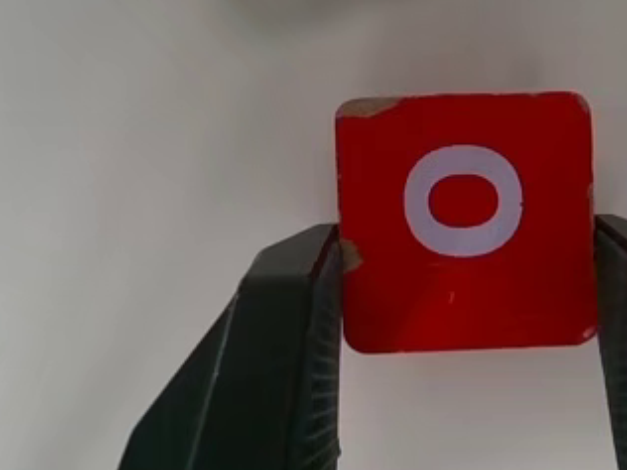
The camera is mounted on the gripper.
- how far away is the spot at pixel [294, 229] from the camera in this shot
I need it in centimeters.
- 11.3 centimeters.
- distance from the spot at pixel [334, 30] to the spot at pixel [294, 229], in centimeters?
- 2.8 centimeters.
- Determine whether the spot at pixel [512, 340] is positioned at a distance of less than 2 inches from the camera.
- No.
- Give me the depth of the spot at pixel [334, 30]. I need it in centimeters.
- 10.6 centimeters.
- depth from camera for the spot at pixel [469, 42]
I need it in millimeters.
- 104 millimeters.
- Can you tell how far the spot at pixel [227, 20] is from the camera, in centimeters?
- 10.8 centimeters.
